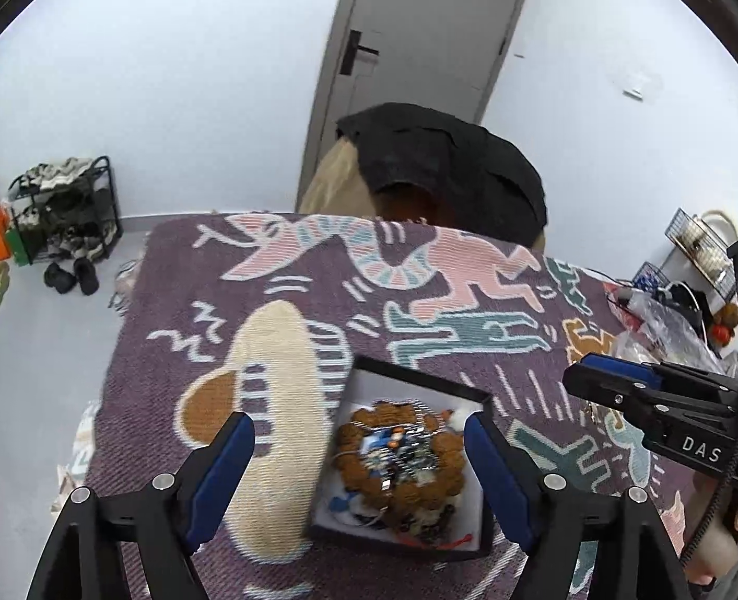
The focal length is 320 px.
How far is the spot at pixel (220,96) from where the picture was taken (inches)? Approximately 44.2 inches.
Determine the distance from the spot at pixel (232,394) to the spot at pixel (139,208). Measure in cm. Around 168.8 centimetres, point to point.
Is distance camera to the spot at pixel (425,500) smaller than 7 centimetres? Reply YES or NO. NO
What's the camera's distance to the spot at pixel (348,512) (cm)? That's 16.9 centimetres.
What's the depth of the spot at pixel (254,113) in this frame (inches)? Its depth is about 48.7 inches.
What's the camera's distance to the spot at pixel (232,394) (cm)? It's roughly 21.9 centimetres from the lens.
